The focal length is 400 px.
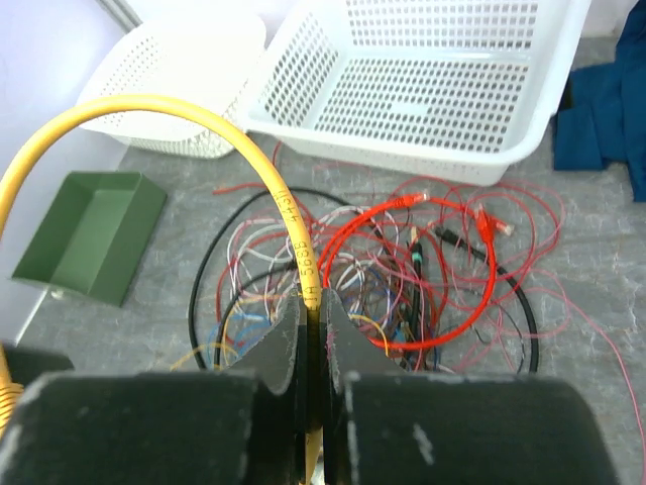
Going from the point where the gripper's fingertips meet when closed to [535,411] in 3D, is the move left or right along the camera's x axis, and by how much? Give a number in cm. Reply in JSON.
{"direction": "right", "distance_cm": 1.9}

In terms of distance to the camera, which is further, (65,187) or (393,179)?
(65,187)

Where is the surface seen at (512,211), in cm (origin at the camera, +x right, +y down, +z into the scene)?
(20.5, -3.4, 42.0)

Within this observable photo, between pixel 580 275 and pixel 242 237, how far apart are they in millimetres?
393

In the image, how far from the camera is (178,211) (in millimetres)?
608

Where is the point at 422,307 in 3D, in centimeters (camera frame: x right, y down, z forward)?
(10.4, 6.6, 40.3)

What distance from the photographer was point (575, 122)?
0.416 metres

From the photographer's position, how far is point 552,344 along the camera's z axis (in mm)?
356

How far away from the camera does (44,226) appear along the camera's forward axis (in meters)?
0.632

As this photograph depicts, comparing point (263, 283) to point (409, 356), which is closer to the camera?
point (409, 356)

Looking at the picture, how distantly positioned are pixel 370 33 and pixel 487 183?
30.0cm

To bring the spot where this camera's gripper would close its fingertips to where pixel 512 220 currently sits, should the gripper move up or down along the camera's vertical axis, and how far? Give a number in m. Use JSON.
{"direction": "up", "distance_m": 0.045}

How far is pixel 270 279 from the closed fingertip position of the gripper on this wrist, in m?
0.349

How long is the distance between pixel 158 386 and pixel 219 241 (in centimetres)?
53.3

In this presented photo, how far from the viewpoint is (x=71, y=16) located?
68.3 centimetres

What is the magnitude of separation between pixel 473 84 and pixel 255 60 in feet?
0.982

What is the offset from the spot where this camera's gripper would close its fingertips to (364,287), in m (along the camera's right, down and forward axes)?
(0.050, 0.028, 0.290)

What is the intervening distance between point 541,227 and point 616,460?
20.9 cm

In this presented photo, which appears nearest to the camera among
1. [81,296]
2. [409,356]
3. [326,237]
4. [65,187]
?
[409,356]

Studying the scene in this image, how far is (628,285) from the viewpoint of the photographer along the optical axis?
1.161 feet

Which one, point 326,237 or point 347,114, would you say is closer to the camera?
point 326,237

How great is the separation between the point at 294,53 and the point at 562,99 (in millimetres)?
338

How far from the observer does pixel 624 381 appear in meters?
0.327

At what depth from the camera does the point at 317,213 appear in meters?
0.510

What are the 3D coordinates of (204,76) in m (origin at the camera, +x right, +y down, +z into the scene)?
(-0.217, -0.311, 0.729)

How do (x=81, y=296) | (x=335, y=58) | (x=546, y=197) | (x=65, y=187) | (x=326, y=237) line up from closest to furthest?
(x=546, y=197) → (x=326, y=237) → (x=81, y=296) → (x=335, y=58) → (x=65, y=187)

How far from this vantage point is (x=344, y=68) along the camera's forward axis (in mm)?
600
